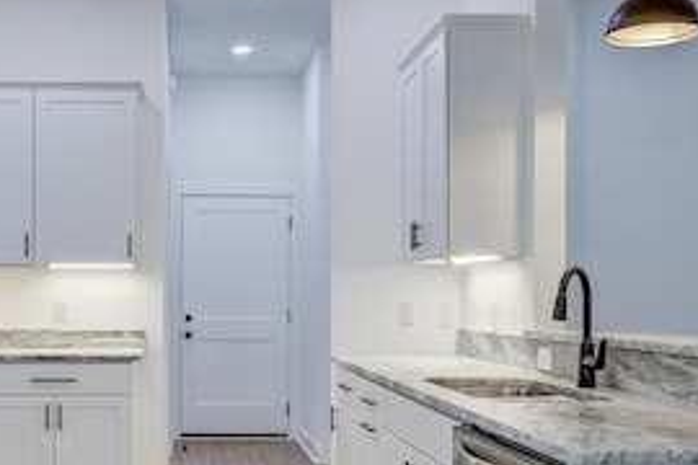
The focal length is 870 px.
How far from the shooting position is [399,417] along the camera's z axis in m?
3.05

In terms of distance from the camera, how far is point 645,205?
5.92 m

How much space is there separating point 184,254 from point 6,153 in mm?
3126

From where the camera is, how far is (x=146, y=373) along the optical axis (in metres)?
4.69

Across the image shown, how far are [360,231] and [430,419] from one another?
7.39ft

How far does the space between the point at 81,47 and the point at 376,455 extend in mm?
2860

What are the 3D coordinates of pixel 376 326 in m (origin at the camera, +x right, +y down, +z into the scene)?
(0.13, 0.52, 4.77)

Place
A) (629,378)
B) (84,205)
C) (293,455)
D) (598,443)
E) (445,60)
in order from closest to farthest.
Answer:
(598,443) < (629,378) < (445,60) < (84,205) < (293,455)

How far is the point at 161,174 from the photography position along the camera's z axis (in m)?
4.88

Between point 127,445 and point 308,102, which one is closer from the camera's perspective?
point 127,445

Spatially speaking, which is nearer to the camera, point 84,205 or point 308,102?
point 84,205

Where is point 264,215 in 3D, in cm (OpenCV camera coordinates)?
(-76, -14, 762)

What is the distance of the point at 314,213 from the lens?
22.8 feet

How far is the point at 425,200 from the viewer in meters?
4.03

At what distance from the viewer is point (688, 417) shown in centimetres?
235

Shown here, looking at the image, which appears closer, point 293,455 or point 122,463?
point 122,463

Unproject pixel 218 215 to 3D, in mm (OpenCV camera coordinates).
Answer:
(-1152, -144, 7518)

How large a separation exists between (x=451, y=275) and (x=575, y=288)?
2.02 feet

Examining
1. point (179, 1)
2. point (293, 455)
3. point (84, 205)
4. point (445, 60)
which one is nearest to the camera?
point (445, 60)

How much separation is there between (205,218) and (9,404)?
12.1 feet

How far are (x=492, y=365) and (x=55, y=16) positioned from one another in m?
3.02

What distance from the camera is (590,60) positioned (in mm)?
5943

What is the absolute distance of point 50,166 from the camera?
4416 mm
